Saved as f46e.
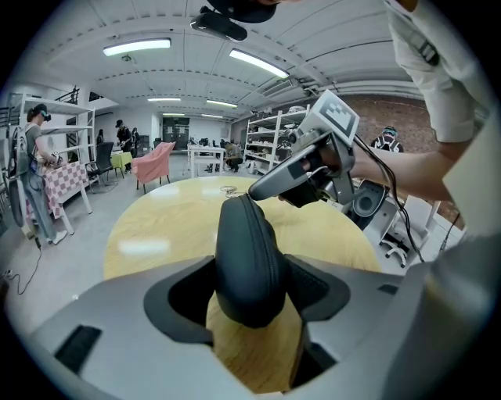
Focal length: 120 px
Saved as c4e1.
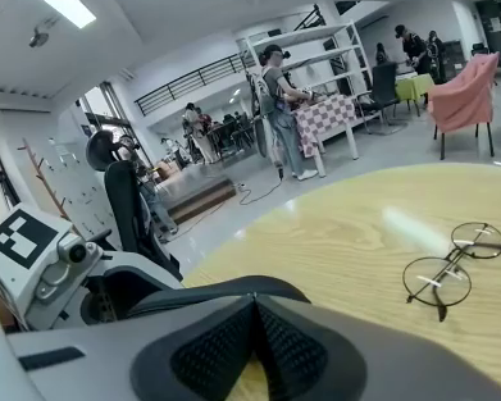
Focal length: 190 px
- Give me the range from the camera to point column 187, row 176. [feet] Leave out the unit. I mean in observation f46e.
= 9.6
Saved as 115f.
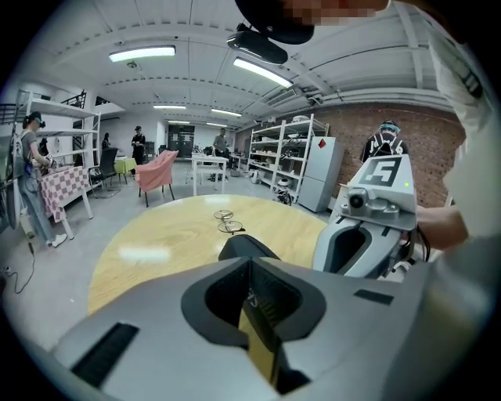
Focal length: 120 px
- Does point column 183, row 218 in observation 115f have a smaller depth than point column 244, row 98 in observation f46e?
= yes
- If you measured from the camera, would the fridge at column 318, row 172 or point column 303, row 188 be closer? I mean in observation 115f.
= fridge at column 318, row 172
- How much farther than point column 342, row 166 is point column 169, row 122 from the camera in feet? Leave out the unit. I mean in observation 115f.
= 7.7
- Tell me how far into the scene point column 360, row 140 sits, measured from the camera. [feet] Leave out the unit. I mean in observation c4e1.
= 8.5
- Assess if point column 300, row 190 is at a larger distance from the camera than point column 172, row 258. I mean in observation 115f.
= yes
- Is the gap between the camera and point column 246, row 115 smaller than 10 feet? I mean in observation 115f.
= no
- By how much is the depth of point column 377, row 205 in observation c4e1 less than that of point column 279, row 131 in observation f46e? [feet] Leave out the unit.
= 8.6
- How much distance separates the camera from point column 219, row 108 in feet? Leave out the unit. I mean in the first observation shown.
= 16.4
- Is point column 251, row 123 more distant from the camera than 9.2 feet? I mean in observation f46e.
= yes
